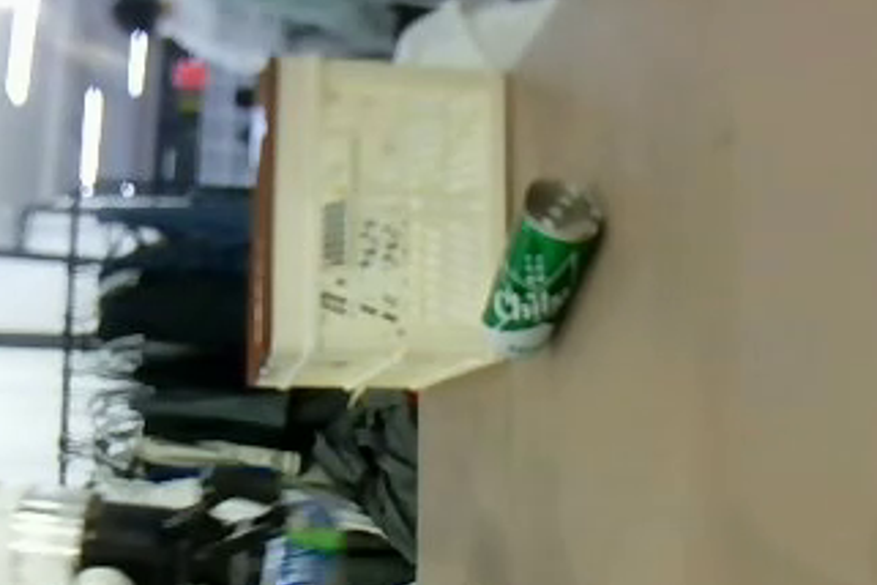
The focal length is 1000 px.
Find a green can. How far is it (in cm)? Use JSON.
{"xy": [555, 236], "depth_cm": 60.8}
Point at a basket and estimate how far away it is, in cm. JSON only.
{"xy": [381, 195], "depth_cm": 81.0}
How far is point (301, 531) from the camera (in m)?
0.68
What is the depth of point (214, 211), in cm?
207.2
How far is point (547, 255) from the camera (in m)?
0.62
